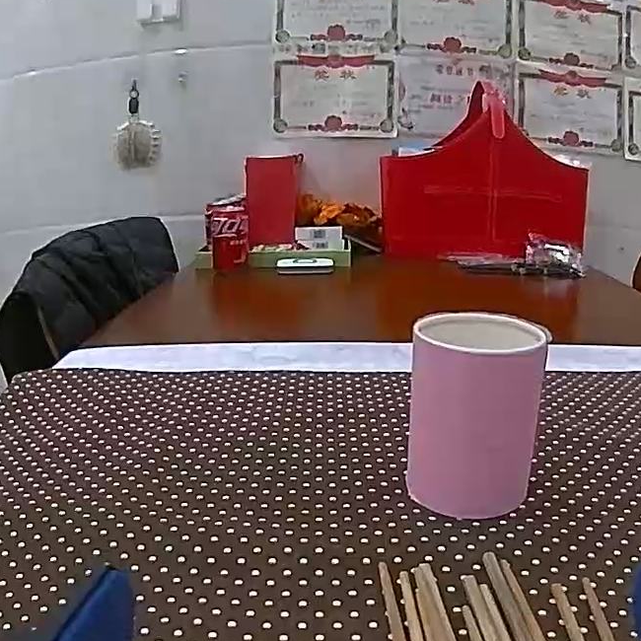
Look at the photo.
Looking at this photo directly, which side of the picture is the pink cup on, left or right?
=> right
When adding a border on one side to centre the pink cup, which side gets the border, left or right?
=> right
